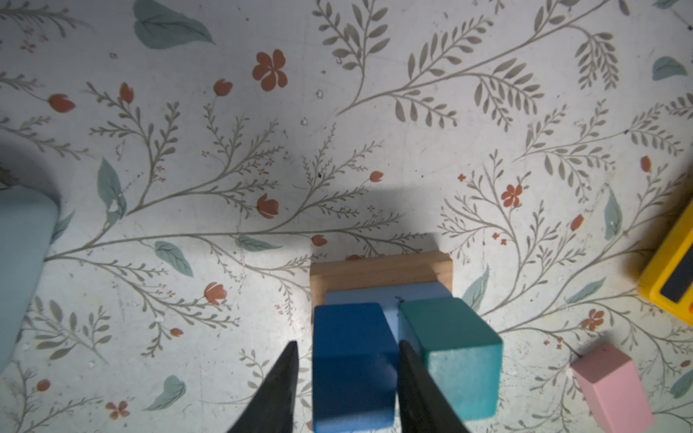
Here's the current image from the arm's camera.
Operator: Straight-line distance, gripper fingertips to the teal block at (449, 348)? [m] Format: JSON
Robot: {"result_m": 0.039}
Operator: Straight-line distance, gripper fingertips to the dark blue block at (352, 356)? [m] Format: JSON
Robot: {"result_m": 0.016}
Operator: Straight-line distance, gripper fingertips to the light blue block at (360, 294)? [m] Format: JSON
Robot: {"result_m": 0.030}
